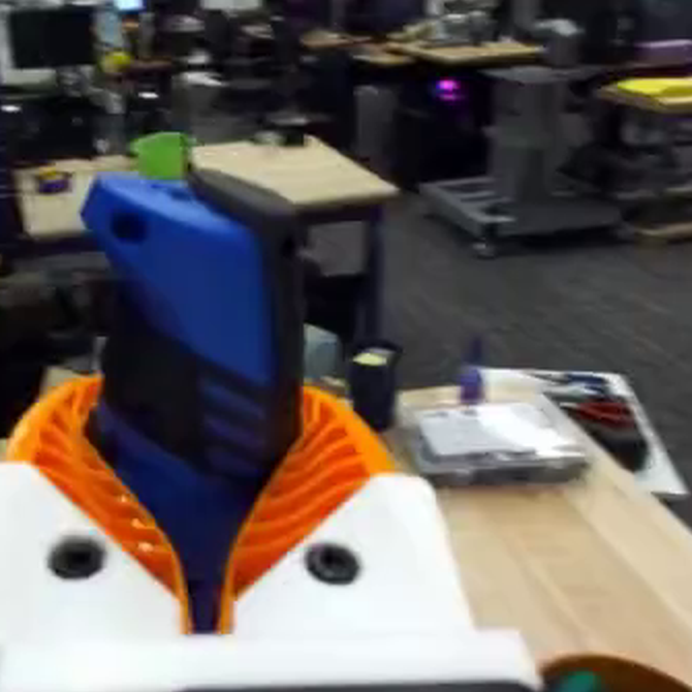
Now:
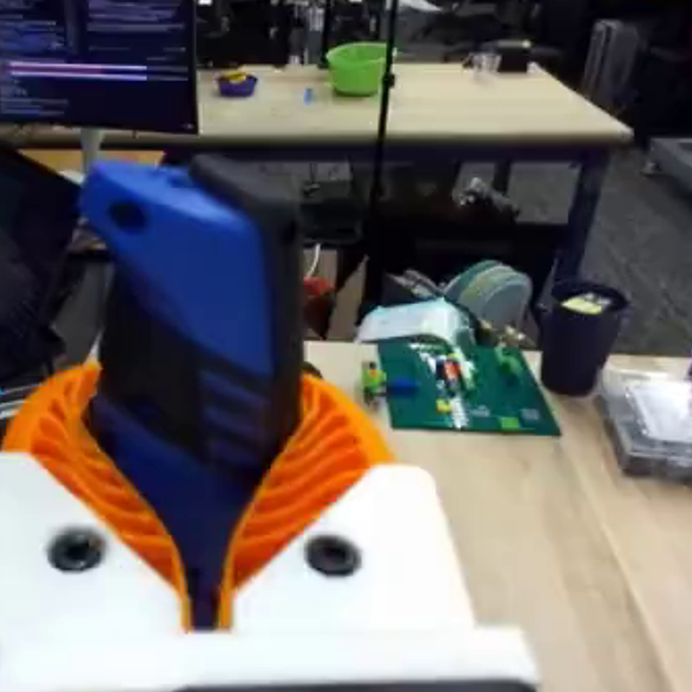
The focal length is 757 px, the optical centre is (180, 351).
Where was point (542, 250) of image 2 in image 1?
[344, 307]
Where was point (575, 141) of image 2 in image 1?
[355, 202]
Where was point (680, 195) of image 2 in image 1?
[451, 230]
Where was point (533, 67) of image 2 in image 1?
[310, 139]
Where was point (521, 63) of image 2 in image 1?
[299, 137]
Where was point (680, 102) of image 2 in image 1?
[436, 150]
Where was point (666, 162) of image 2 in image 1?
[434, 203]
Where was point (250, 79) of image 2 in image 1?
[65, 176]
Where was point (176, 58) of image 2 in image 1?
[0, 178]
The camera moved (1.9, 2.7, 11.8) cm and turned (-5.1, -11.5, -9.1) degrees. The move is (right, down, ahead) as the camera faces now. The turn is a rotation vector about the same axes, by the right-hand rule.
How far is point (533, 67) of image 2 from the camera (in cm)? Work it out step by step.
Match in image 1: (310, 139)
Lens distortion: small
Corrected for the turn = (310, 139) rotated by (5.1, 11.5, 9.1) degrees = (522, 87)
Parallax in y = 87 − 67 = 20 px
Pixels from centre = 87 − 351 = -264 px
Depth = (focal length × move down − pixels from centre × move ahead) ÷ parallax = (757 × 2.7 − (-264) × 11.8) ÷ 20 = (2043.9 − (-3115.2)) ÷ 20 = 5159.1 ÷ 20 = 258.0 cm
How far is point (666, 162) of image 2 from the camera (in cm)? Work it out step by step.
Match in image 1: (434, 203)
Lens distortion: small
Corrected for the turn = (434, 203) rotated by (5.1, 11.5, 9.1) degrees = (654, 174)
Parallax in x = 654 − 666 = -12 px
Pixels from centre = 654 − 180 = 474 px
Depth = (focal length × move right − pixels from centre × move ahead) ÷ parallax = (757 × 1.9 − 474 × 11.8) ÷ (-12) = (1438.3 − 5593.2) ÷ (-12) = -4154.9 ÷ (-12) = 346.2 cm
